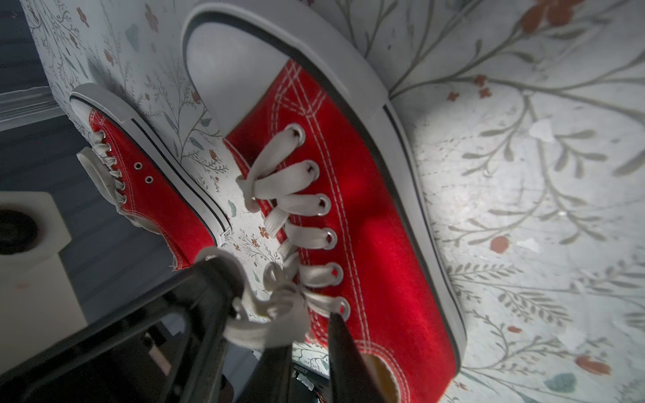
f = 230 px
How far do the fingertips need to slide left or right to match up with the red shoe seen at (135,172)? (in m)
Just about 0.204 meters left.
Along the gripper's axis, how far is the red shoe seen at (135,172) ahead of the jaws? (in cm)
Roughly 17.8 centimeters ahead of the tips.
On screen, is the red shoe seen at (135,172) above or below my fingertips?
In the shot, the red shoe seen at (135,172) is above the fingertips.
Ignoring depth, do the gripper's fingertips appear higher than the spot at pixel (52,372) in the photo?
Yes.
